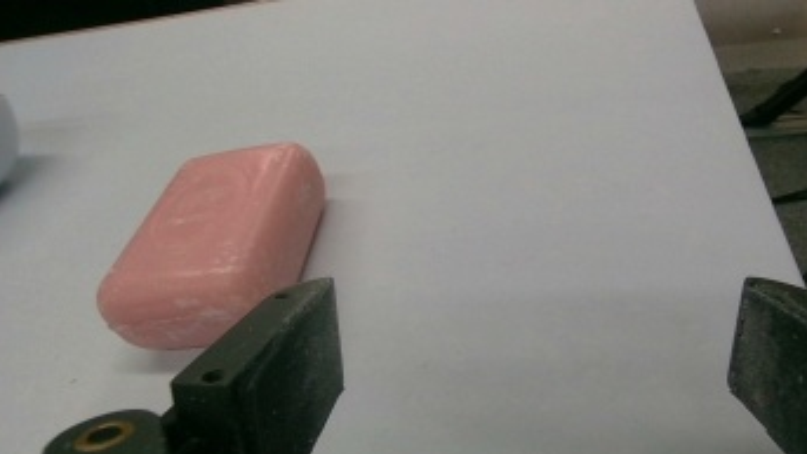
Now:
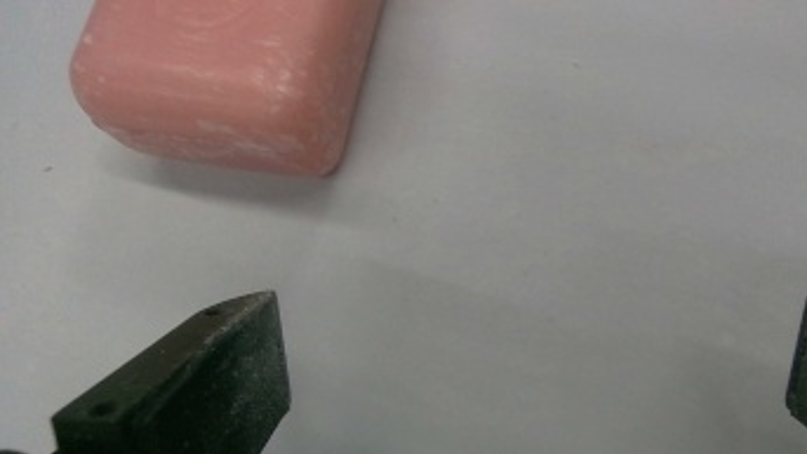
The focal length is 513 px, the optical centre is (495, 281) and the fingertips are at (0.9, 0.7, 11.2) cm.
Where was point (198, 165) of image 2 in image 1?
[181, 351]
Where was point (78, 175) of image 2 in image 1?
[94, 379]
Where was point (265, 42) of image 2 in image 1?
[222, 244]
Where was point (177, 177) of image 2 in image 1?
[166, 364]
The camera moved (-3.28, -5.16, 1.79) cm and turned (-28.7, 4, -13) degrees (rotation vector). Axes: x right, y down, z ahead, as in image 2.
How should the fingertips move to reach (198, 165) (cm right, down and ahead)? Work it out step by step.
In image 1: (181, 351)
Lens distortion: small
Corrected for the turn = (181, 351) rotated by (28.7, -4, 13) degrees = (117, -9)
Parallax in y = -9 - 165 = -174 px
Pixels from centre = -9 - 281 = -290 px
Depth = (focal length · move down - pixels from centre · move ahead) / parallax = (513 · (-5.16) - (-290) · 1.79) / (-174) = (-2647.08 - (-519.1)) / (-174) = -2127.98 / (-174) = 12.2 cm
Right of the camera = (x - centre x) · depth / focal length = (198 - 495) · 12.2 / 513 = -7.1 cm
Down from the camera = (y - centre y) · depth / focal length = (165 - 281) · 12.2 / 513 = -2.8 cm
From the fingertips = (right, down, depth) - fingertips = (-7.1, -2.8, 12.2) - (0.9, 0.7, 11.2) = (-8.0, -3.5, 1.0) cm
Is that point where the fingertips would close? no
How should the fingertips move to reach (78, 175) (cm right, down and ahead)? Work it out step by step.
In image 1: (94, 379)
Lens distortion: small
Corrected for the turn = (94, 379) rotated by (28.7, -4, 13) degrees = (14, 0)
Parallax in y = 0 - 175 = -175 px
Pixels from centre = 0 - 281 = -281 px
Depth = (focal length · move down - pixels from centre · move ahead) / parallax = (513 · (-5.16) - (-281) · 1.79) / (-175) = (-2647.08 - (-502.99)) / (-175) = -2144.09 / (-175) = 12.3 cm
Right of the camera = (x - centre x) · depth / focal length = (78 - 495) · 12.3 / 513 = -10.0 cm
Down from the camera = (y - centre y) · depth / focal length = (175 - 281) · 12.3 / 513 = -2.5 cm
From the fingertips = (right, down, depth) - fingertips = (-10.0, -2.5, 12.3) - (0.9, 0.7, 11.2) = (-10.9, -3.2, 1.1) cm
Is that point where the fingertips would close? no
